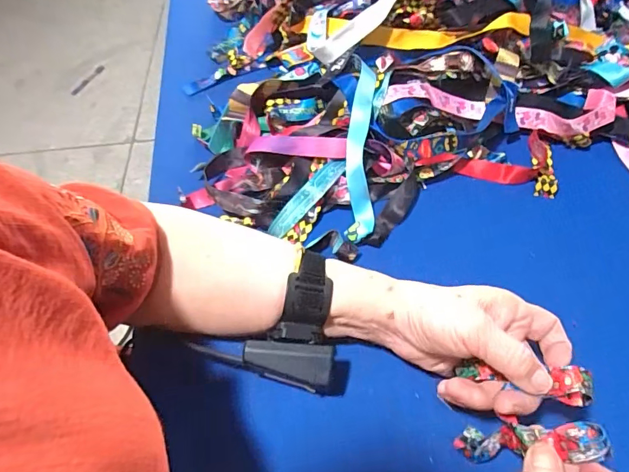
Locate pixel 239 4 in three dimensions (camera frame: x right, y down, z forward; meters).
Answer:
(-0.107, -0.335, 0.630)

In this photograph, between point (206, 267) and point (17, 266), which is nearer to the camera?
point (17, 266)

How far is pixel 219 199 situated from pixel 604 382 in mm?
387

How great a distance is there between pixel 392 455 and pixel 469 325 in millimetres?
124

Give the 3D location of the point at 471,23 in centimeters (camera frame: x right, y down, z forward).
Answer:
(17.9, -24.2, 47.4)

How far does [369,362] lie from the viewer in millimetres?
361

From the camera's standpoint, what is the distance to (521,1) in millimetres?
467

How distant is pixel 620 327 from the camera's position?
14.30 inches

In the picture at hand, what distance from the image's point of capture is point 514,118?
1.491 feet

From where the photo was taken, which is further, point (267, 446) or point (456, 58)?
point (456, 58)

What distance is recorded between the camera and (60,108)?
1.948m

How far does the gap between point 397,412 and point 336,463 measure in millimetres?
62

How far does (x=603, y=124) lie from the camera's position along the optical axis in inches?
17.07

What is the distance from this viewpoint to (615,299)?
376mm

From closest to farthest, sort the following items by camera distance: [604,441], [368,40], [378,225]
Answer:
[604,441], [378,225], [368,40]

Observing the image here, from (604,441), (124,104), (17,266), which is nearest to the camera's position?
(17,266)

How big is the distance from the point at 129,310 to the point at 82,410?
139 millimetres

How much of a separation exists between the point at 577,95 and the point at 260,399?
0.461 m

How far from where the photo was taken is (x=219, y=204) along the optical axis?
441 mm

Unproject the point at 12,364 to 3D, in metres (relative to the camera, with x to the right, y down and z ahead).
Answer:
(-0.131, 0.056, 0.198)

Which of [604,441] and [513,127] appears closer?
[604,441]

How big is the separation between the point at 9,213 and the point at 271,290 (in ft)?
0.573

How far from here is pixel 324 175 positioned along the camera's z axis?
433 millimetres
